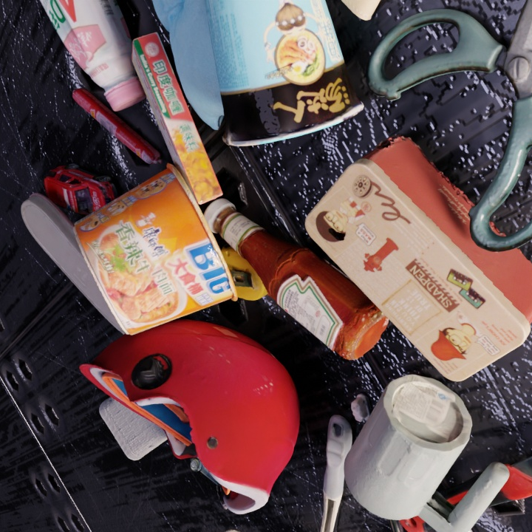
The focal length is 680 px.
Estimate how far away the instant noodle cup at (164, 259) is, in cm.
66.0
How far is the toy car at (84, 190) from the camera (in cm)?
83.6
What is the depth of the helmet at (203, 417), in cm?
71.0
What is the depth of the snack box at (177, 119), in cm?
64.6
